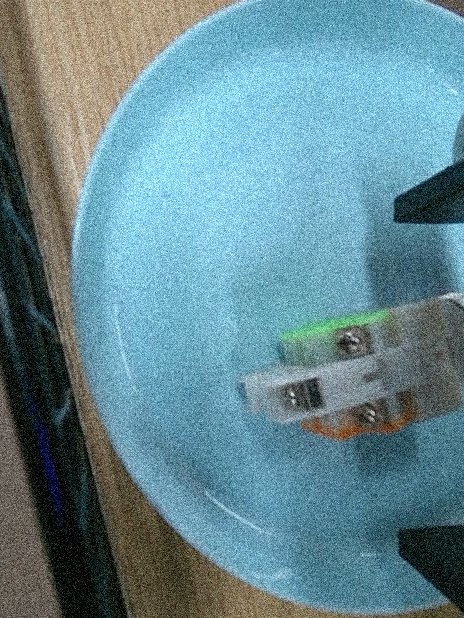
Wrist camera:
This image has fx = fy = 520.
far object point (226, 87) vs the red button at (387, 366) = point (226, 87)
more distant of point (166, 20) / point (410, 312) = point (166, 20)
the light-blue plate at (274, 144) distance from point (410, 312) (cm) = 7.2
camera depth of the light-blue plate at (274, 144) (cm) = 17.0
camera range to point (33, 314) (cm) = 11.6
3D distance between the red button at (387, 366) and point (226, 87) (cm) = 10.0
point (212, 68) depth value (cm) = 16.3
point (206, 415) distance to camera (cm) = 15.0
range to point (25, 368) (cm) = 9.9
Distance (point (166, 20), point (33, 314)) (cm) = 10.8
